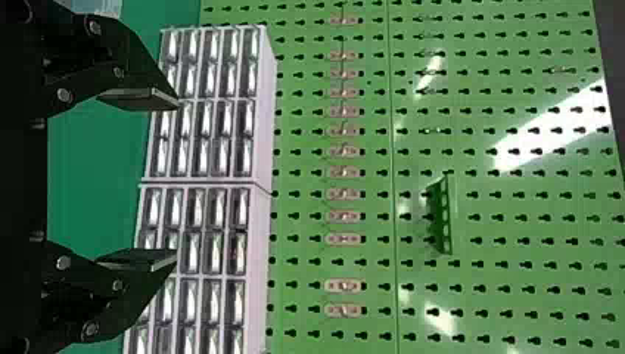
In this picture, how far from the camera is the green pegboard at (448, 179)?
around 63.9 cm
